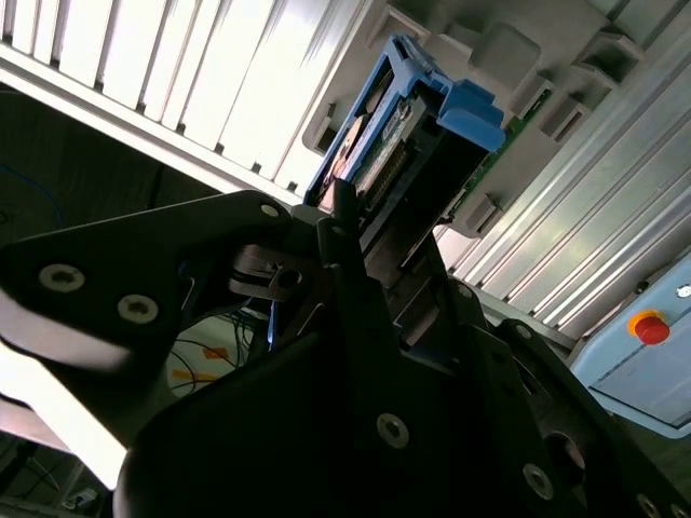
the disk at (405,146) camera range:
5 inches
depth at the red button at (648,325):
17 inches
depth to point (600,119):
15 inches
